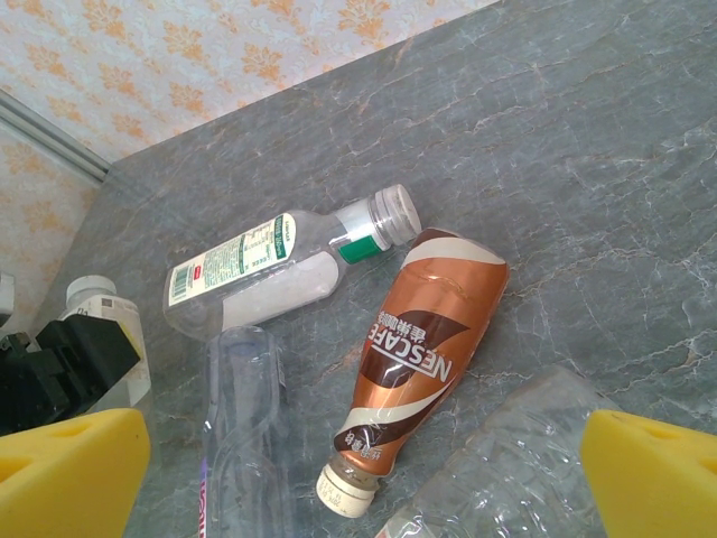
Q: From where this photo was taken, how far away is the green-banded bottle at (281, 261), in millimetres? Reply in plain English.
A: 301 mm or so.
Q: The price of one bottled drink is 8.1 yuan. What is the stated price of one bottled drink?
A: The stated price of one bottled drink is 8.1 yuan.
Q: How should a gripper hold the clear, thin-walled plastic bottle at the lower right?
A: Gently, to avoid crushing it.
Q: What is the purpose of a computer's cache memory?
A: Cache memory stores frequently used data so that the processor can access it quickly.
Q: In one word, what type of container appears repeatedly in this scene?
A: Bottles
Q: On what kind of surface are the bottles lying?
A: The bottles are lying on a grey surface with a marble-like pattern.
